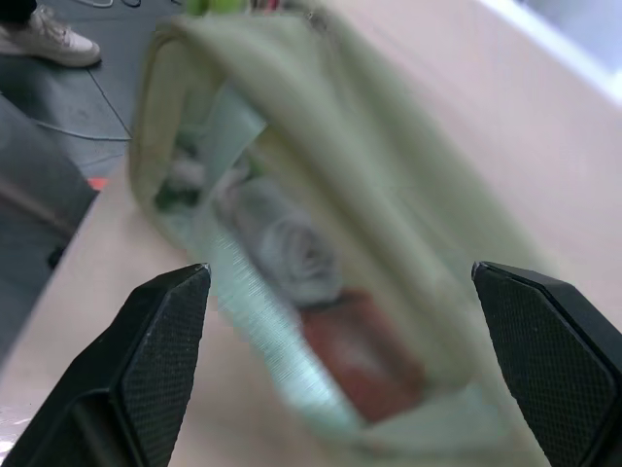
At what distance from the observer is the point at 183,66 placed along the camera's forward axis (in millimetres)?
132

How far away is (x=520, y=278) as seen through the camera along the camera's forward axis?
0.275ft

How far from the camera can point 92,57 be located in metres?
0.943

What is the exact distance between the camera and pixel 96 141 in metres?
0.904

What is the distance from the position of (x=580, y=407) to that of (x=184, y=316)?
2.98 inches

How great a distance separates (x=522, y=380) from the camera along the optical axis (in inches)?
3.15

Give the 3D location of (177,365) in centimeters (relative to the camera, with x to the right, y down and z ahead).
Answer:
(-2.6, 2.6, 7.6)

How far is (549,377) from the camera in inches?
2.80

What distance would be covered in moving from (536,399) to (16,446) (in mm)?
89

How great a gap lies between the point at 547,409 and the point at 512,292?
0.95 inches

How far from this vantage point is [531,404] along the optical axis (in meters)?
0.077

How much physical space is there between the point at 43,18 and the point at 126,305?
1138mm

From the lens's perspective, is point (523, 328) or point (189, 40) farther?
point (189, 40)

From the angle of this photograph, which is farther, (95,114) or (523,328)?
(95,114)

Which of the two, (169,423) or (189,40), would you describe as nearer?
(169,423)

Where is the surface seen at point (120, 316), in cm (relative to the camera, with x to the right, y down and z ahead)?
(-3.5, 1.5, 7.0)

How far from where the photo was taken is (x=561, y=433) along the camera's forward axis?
0.068 meters

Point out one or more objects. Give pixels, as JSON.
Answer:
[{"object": "pouch", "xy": [321, 224]}]
